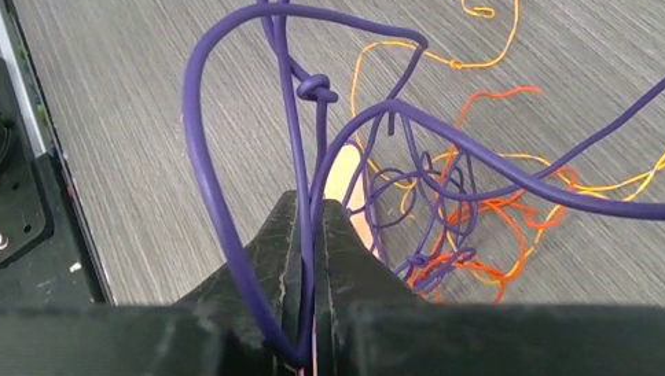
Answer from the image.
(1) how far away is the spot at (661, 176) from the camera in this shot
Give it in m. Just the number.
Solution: 0.30
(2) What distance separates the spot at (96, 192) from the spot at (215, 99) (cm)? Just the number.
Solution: 11
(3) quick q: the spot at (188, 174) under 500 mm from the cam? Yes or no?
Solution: Yes
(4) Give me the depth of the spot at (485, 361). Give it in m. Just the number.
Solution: 0.03
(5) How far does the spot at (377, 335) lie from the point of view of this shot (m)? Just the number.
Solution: 0.04
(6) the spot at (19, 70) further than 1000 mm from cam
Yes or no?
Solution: No
